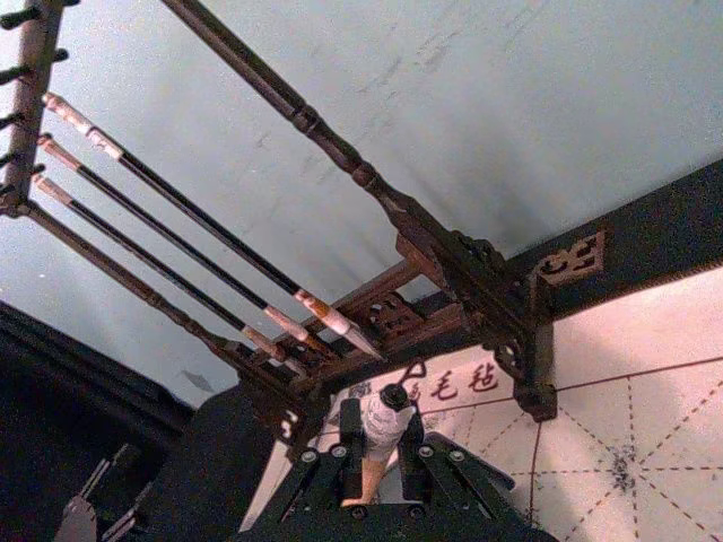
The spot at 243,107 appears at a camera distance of 0.362 m.
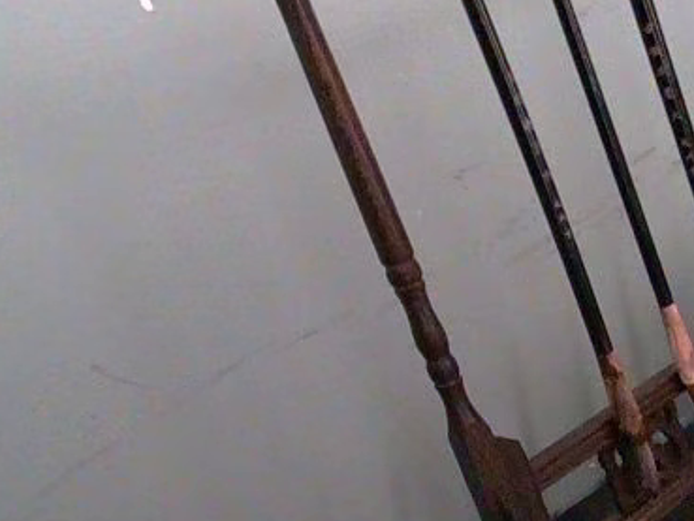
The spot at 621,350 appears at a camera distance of 0.436 m.
